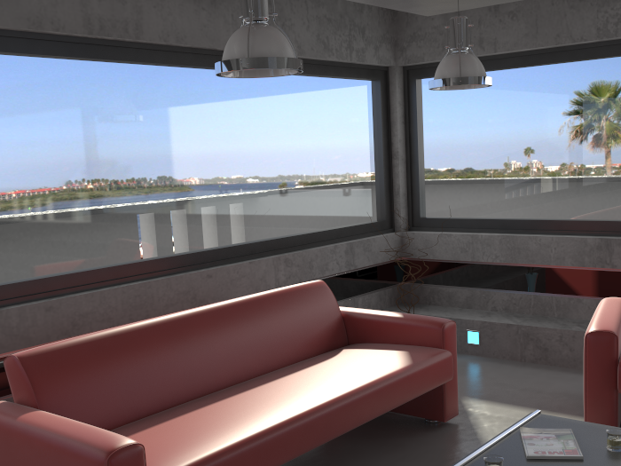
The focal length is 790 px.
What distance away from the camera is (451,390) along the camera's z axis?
481 centimetres

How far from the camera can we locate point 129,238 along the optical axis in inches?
201

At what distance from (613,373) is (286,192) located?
2.92 meters

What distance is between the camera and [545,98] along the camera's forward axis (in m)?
6.44

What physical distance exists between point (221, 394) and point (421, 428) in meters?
1.41

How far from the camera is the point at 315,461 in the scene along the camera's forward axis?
4.39 metres

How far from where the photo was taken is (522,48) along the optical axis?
6323 millimetres

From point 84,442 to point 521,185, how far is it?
466cm

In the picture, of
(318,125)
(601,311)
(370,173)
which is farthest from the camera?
(370,173)

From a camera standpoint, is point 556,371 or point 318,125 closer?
point 556,371

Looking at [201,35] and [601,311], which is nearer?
[601,311]

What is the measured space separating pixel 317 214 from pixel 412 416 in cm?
211

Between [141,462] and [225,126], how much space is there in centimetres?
319

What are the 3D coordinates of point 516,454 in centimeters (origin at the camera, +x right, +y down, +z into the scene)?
(87, 93, 326)

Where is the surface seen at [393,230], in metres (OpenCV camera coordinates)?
(0.77, -0.02, 7.29)

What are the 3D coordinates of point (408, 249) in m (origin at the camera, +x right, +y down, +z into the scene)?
(0.90, 0.16, 7.23)

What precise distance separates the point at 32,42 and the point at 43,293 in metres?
1.41

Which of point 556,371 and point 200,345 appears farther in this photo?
point 556,371

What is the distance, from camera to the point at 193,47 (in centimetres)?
538

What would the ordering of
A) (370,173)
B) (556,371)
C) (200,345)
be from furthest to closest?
(370,173) → (556,371) → (200,345)

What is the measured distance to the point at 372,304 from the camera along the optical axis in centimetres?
693

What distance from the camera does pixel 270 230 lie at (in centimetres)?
612

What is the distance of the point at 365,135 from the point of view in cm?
704
